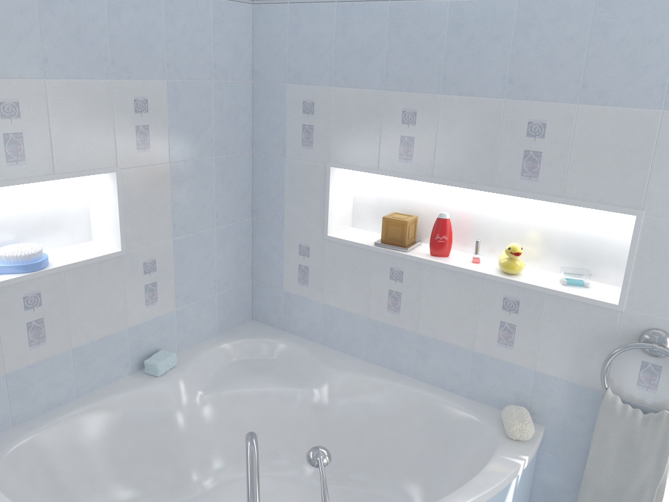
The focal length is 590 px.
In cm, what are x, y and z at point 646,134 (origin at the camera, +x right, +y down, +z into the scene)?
(99, -37, 187)

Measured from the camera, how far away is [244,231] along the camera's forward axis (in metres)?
2.94

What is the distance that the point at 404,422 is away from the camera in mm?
2517

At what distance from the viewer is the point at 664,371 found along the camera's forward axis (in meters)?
1.99

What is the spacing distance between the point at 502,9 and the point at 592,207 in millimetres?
752

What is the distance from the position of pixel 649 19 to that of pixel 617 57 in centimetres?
13

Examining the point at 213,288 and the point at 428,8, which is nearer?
the point at 428,8

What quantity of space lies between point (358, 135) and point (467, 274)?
0.74 meters

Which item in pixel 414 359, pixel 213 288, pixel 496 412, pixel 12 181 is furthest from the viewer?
pixel 213 288

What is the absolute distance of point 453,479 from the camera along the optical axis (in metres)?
2.34

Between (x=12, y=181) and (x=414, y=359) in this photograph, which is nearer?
(x=12, y=181)

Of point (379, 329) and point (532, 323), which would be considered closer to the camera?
point (532, 323)

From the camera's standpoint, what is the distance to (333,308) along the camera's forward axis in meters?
2.79

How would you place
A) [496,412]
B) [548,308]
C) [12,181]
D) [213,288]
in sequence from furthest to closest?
1. [213,288]
2. [496,412]
3. [548,308]
4. [12,181]

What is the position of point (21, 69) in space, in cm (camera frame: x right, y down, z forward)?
(-101, -58, 190)

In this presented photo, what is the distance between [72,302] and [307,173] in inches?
44.5

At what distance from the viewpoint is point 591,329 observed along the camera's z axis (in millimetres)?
2104

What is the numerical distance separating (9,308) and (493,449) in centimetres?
181

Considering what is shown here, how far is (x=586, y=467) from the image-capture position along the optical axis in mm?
2161

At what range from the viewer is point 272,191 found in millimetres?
2843

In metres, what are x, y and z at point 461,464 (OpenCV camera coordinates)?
(0.50, 0.85, 2.33)

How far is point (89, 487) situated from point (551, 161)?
2.10 metres

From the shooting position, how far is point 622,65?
1.86 meters
